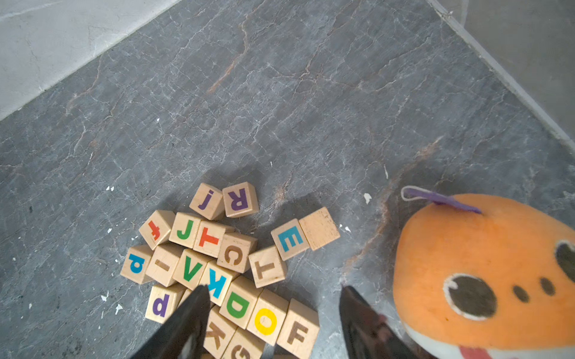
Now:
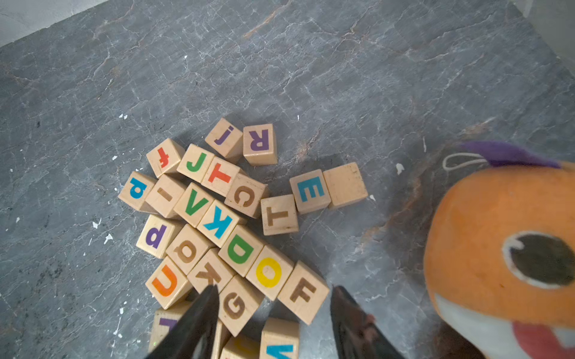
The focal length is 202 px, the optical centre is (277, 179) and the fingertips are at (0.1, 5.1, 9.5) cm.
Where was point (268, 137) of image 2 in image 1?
[245, 196]
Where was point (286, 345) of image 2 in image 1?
out of view
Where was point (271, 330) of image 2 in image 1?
out of view
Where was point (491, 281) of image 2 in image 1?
[439, 315]
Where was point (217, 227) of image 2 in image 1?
[214, 287]
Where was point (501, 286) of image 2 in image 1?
[446, 319]
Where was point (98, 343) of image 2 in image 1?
out of view
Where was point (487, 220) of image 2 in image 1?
[431, 263]
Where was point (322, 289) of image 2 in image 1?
[313, 328]
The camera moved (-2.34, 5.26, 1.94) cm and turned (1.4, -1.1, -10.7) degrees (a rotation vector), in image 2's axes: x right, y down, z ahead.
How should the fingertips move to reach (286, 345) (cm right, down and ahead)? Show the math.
In image 1: out of view, so can't triangulate
Estimated depth ~ 15.0 cm
Right of the camera ~ 0.7 cm
Down from the camera ~ 11.5 cm
From the fingertips = (right, down, depth) - fingertips = (0.7, 11.5, 15.0) - (0.1, 5.1, 9.5) = (0.6, 6.4, 5.5) cm
Between the fingers? no
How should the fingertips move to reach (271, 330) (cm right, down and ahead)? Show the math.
In image 1: out of view, so can't triangulate
Estimated depth ~ 15.7 cm
Right of the camera ~ -0.4 cm
Down from the camera ~ 11.0 cm
From the fingertips = (right, down, depth) - fingertips = (-0.4, 11.0, 15.7) - (0.1, 5.1, 9.5) = (-0.5, 5.9, 6.2) cm
Between the fingers? no
